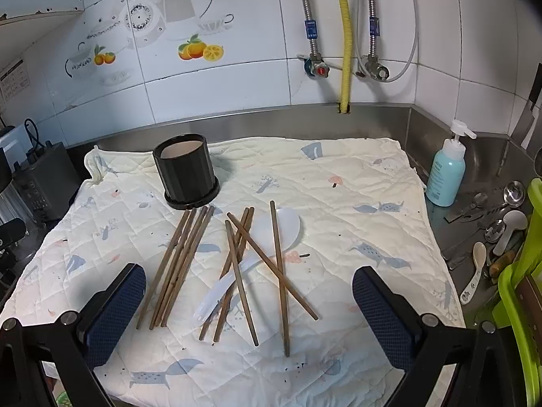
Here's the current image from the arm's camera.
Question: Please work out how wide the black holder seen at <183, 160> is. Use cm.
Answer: About 10 cm.

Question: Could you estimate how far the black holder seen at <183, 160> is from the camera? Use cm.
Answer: Looks like 40 cm.

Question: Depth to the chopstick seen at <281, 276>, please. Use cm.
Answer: Estimated at 29 cm.

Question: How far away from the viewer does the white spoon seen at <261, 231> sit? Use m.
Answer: About 0.38 m from the camera.

